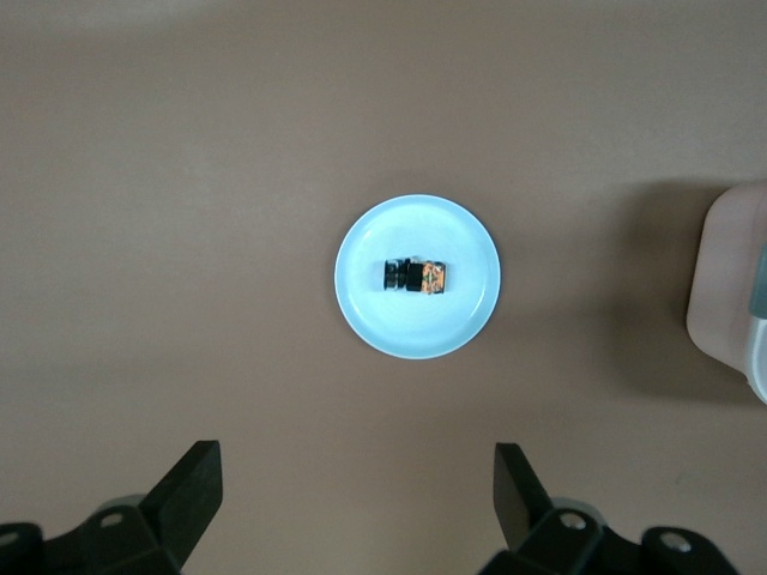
- Let's figure out how wide the light blue plate at x=405, y=324 is.
- I'd say 0.186m.
